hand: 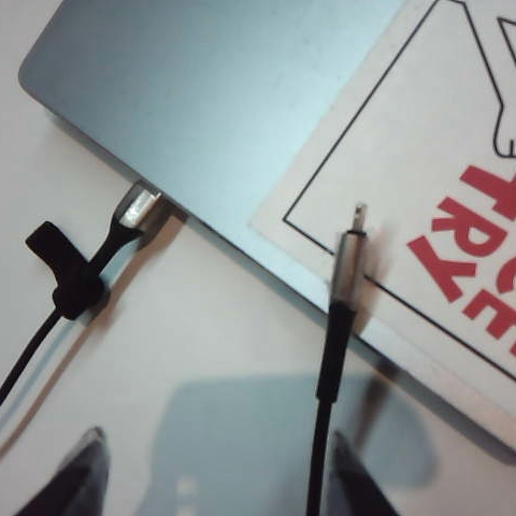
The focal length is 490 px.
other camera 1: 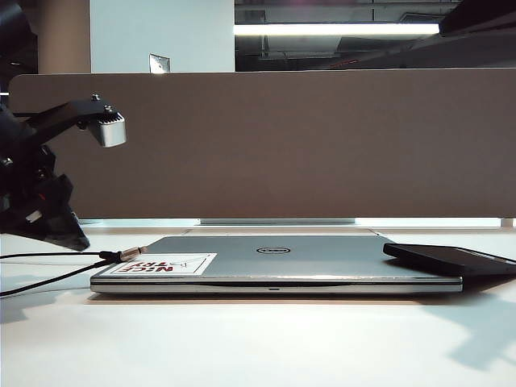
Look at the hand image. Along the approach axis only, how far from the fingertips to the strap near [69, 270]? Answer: 9.6 cm
